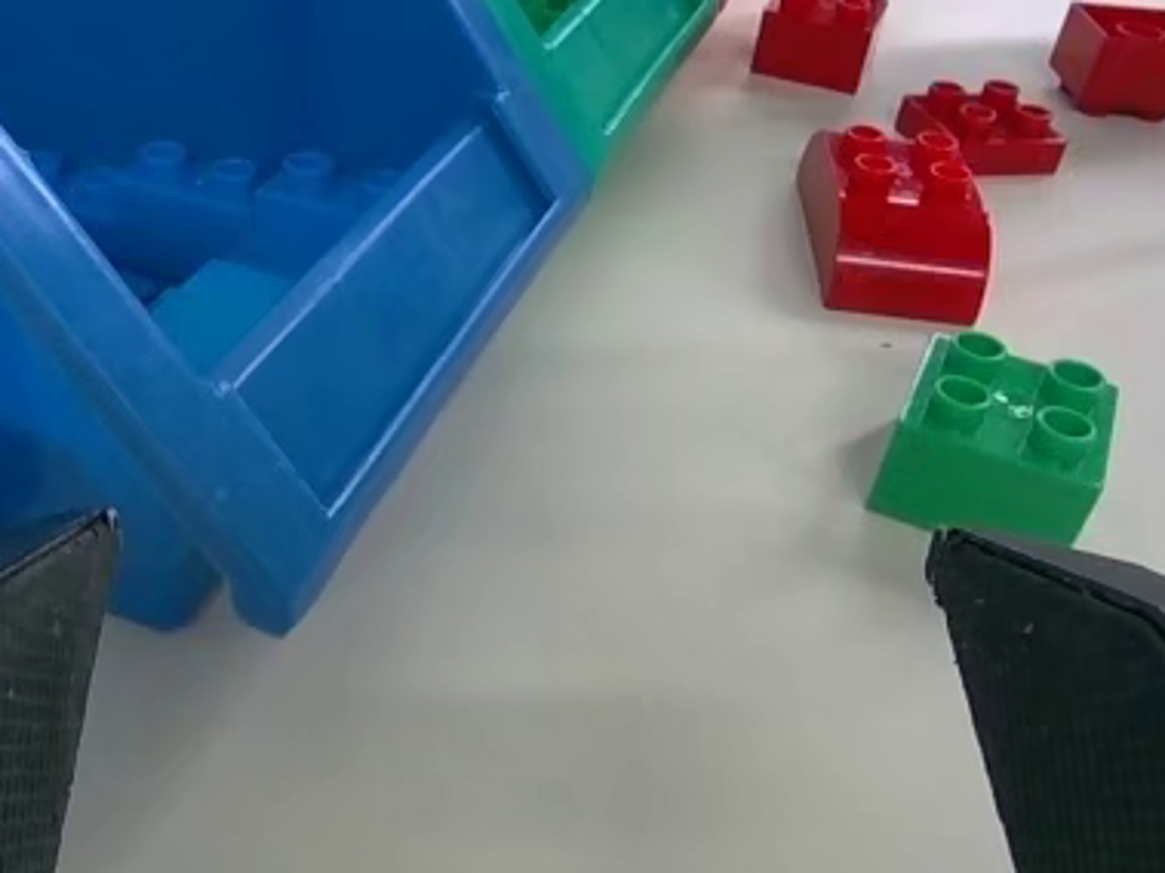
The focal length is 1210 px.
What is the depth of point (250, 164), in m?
0.237
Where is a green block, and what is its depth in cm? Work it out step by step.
Location: (1000, 447)
Opposite edges: (901, 414), (1104, 475)
Span in pixels = √((1104 − 901)² + (475 − 414)²) = 212 px
Actual span ≈ 3.2 cm
Distance from the camera = focal length × actual span / span in pixels = 1210 × 3.2 / 212 = 18.3 cm
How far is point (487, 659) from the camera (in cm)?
17.9
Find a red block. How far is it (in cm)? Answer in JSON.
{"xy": [1129, 63], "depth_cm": 33.5}
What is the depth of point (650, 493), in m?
0.211
